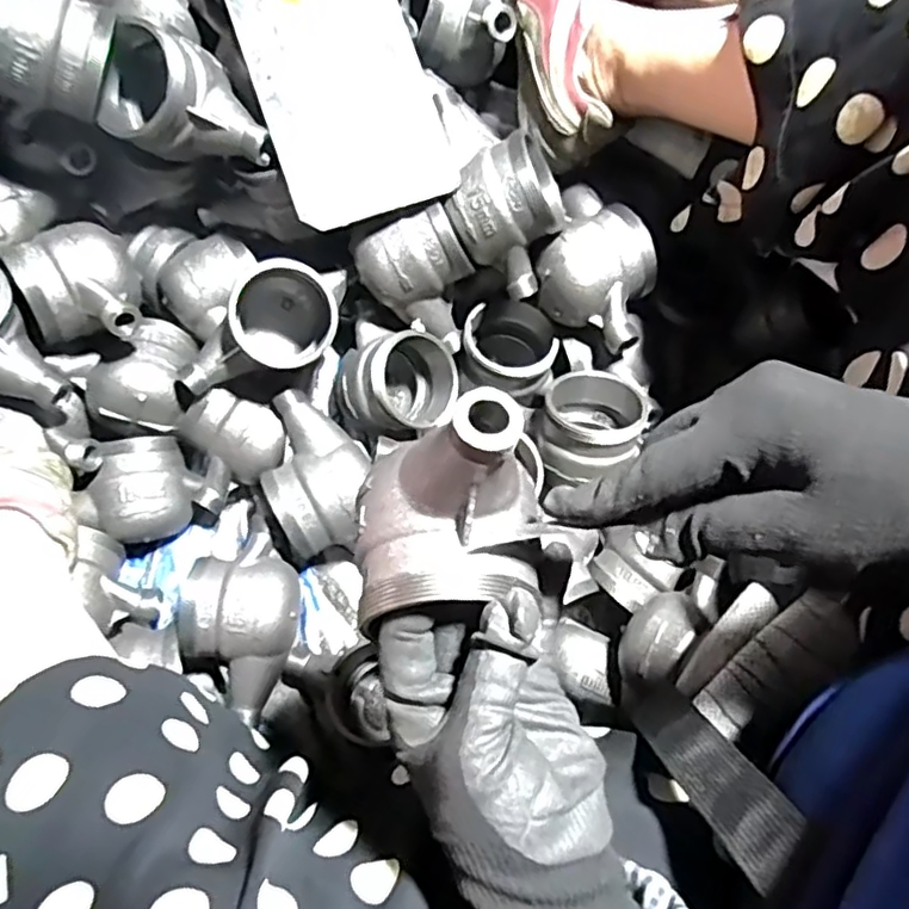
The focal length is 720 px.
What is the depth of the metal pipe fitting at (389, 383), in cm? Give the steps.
Opposite edges: (335, 382), (458, 382)
Actual span ~ 10.4 cm
Apparent span = 458 - 335 = 123 px
Depth = focal length * actual span / apparent span = 720 * 10.4 / 123 = 60.9 cm
